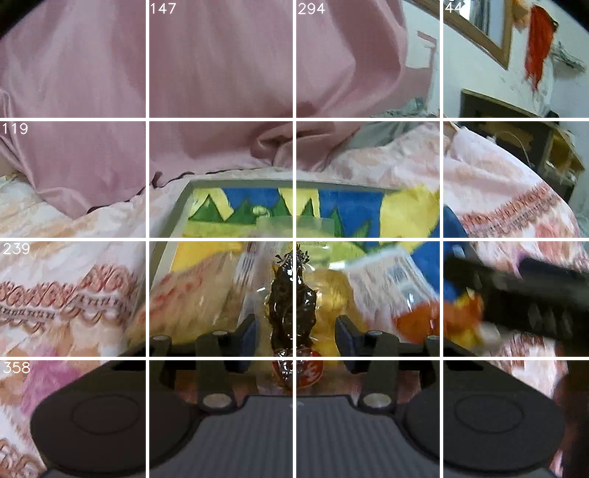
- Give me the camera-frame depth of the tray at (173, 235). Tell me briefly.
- It's about 0.280 m away.
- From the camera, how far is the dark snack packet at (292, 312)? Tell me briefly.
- It's 0.146 m away.
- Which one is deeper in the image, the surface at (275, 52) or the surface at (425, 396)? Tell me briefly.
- The surface at (275, 52), I'd say.
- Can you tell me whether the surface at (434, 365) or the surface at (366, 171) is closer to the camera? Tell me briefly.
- The closer one is the surface at (434, 365).
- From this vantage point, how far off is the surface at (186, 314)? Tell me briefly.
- I'd say 0.157 m.
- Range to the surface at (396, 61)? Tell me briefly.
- Maybe 0.361 m.
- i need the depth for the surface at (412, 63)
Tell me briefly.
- That's 0.613 m.
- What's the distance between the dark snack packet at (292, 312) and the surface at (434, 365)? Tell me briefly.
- The distance is about 0.087 m.
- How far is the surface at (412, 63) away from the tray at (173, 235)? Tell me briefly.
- Straight line: 0.801 m.
